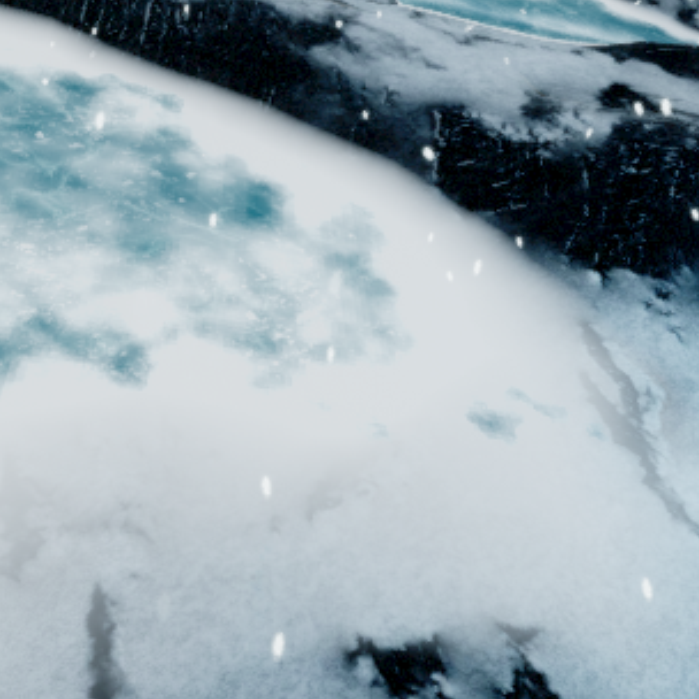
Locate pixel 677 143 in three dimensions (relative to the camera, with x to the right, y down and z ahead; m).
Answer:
(2.93, -1.89, 7.03)

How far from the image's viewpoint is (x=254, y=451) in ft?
13.8

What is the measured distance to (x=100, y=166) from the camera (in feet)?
18.7

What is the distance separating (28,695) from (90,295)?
2.59m

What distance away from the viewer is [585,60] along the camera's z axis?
29.6ft

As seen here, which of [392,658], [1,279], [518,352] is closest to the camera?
[392,658]

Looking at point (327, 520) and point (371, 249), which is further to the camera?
point (371, 249)

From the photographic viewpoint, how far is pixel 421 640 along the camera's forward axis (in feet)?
12.0

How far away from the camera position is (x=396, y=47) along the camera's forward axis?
7.63 m

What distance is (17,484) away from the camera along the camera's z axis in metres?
3.59

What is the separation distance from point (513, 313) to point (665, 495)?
163 cm

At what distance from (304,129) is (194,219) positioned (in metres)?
1.55

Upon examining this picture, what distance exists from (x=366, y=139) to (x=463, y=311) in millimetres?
2012

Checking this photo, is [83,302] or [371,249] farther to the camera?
[371,249]

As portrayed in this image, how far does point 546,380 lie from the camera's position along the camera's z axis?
5.38 metres

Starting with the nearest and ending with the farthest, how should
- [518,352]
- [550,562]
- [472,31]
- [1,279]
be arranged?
1. [550,562]
2. [1,279]
3. [518,352]
4. [472,31]

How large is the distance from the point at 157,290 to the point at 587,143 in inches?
169

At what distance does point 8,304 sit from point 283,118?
3177 millimetres

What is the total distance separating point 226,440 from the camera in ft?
13.8

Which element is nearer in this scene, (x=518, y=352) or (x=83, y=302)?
(x=83, y=302)

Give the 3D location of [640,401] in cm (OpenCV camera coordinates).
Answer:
(196, 34, 540)

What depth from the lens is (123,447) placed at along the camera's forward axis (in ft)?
12.9

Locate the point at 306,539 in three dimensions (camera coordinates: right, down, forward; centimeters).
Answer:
(-24, 97, 387)
